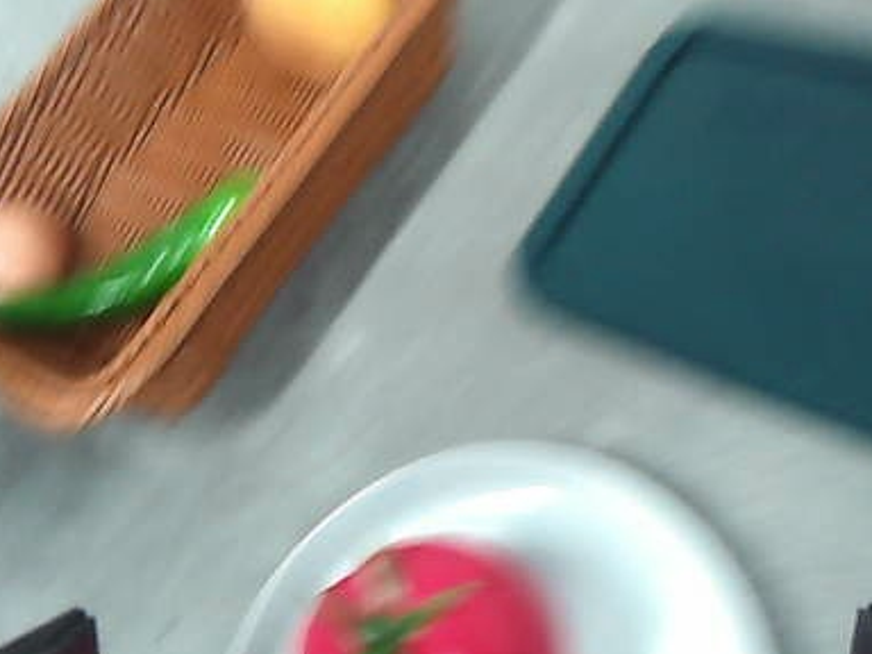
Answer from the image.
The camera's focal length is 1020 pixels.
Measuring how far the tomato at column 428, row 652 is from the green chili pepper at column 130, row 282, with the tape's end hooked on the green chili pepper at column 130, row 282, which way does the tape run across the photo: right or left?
Right.

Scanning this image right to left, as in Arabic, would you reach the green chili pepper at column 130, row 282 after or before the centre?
After.

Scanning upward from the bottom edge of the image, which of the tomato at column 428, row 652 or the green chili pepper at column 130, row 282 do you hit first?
The tomato.

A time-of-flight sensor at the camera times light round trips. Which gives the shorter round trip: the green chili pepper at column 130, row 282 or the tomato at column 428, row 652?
The tomato.

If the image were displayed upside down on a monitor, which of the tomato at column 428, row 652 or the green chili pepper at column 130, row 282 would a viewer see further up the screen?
The tomato.

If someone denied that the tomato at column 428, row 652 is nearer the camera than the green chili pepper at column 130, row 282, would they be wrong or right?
Wrong.

